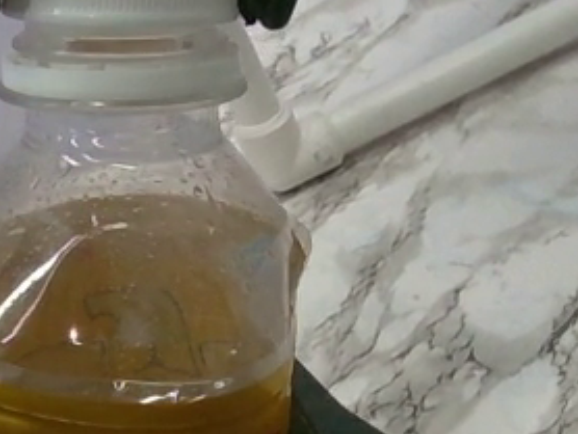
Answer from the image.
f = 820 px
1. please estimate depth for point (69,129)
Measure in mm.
Close to 98 mm.
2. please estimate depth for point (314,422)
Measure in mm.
Close to 105 mm.
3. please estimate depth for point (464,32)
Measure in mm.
Close to 550 mm.
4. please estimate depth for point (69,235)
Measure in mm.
Close to 94 mm.
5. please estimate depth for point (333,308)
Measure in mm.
Close to 397 mm.
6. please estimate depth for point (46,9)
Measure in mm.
Close to 91 mm.
